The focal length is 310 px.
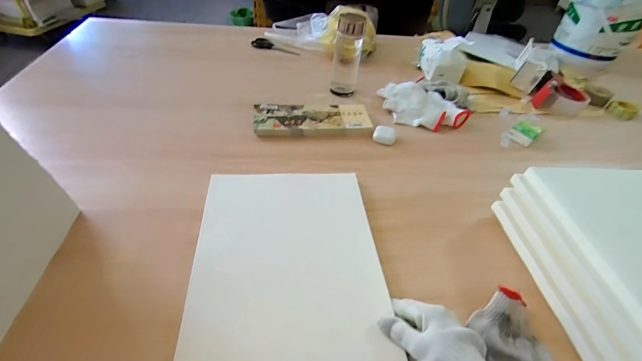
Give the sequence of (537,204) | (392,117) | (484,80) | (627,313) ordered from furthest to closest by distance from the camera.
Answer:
(484,80)
(392,117)
(537,204)
(627,313)

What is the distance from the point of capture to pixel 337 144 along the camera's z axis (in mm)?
684

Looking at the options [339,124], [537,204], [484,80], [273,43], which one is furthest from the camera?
[273,43]

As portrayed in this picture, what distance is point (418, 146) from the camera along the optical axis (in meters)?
0.70

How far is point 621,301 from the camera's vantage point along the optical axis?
0.35 meters

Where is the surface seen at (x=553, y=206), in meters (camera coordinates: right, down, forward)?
(0.332, 0.038, 0.446)

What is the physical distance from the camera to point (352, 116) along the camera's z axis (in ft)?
2.33

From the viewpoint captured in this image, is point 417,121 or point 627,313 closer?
point 627,313

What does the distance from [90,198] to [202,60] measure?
0.52 metres

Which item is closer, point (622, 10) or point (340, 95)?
point (340, 95)

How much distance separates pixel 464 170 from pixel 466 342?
1.322 ft

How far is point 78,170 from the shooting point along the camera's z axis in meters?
0.53

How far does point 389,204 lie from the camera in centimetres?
56.6

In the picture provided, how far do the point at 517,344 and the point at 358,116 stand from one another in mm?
506

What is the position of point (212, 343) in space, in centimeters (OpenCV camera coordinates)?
(-12.8, 19.2, 36.8)

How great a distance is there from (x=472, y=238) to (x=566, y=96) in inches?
25.03

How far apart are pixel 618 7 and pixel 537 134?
660mm

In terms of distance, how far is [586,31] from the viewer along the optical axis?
1.04m

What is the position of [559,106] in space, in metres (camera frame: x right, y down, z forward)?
(0.652, -0.202, 0.853)

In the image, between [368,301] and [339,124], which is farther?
[339,124]

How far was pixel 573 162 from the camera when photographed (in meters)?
0.68

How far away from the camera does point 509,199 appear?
1.689 ft

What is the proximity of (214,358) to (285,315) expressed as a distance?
9.5 centimetres
